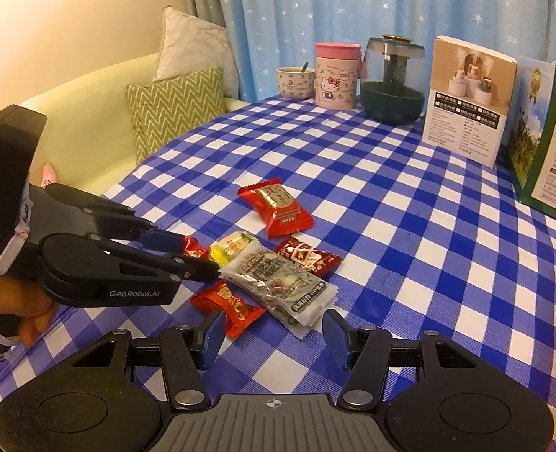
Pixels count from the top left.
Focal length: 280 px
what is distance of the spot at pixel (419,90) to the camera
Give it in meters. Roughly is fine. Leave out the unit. 0.43
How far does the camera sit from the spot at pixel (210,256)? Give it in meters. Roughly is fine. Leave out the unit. 0.24
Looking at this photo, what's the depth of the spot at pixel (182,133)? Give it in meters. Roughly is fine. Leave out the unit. 1.07
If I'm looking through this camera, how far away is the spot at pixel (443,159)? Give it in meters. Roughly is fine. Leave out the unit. 0.37
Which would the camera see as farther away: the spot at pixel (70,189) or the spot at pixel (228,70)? spot at pixel (228,70)
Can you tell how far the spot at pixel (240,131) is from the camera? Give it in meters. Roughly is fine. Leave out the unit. 0.46
